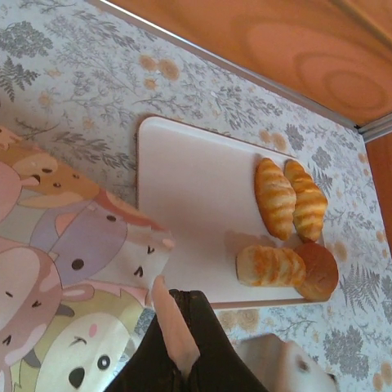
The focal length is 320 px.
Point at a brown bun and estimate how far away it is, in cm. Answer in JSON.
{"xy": [318, 271], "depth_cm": 50.1}
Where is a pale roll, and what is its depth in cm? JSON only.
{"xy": [269, 267], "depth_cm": 44.5}
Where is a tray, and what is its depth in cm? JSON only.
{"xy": [193, 204], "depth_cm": 46.5}
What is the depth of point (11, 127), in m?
0.358
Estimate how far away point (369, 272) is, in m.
0.666
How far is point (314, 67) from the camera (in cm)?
67.9
